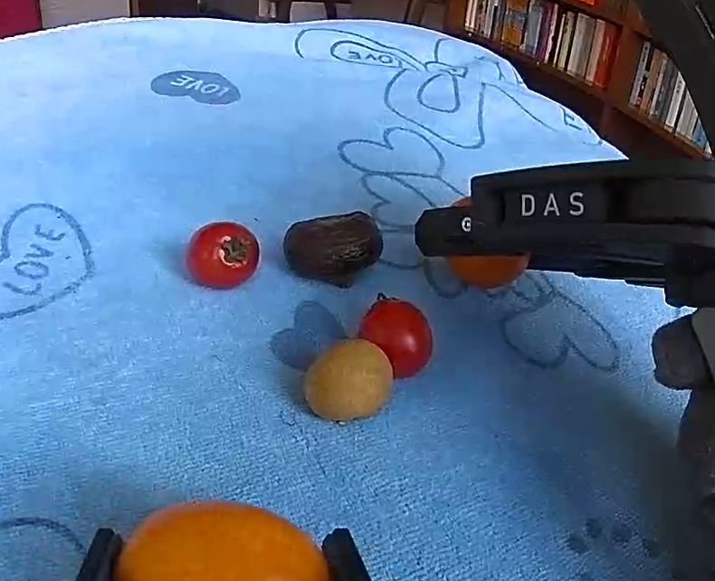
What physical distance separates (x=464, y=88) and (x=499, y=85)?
59 millimetres

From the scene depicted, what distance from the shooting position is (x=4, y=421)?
150 mm

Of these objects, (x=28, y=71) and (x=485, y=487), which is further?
(x=28, y=71)

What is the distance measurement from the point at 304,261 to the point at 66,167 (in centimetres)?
16.0

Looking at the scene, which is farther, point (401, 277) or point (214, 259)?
point (401, 277)

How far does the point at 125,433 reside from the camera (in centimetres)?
15.8

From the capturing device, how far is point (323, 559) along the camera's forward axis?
0.103 meters

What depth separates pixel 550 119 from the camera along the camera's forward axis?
1.605 ft

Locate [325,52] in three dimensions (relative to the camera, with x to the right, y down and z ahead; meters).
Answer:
(-0.020, -0.236, 0.518)

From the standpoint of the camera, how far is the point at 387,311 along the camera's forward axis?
196 millimetres

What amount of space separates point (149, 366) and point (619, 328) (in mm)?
216

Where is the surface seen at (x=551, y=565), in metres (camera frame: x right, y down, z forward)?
(0.064, 0.079, 0.150)

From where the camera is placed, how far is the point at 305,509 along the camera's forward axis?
150 mm

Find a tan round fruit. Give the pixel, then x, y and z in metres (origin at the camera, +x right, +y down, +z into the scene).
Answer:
(348,377), at (-0.003, 0.027, 0.170)

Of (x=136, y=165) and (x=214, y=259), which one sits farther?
(x=136, y=165)

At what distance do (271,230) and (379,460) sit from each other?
0.130 m

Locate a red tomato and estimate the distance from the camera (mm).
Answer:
(220, 253), 210 mm

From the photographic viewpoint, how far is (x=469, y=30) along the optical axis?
200.2 cm

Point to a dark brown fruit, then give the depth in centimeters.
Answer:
(330, 250), 22.2 centimeters

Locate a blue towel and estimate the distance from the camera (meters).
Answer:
(89,139), 0.311 meters

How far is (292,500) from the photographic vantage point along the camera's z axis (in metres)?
0.152
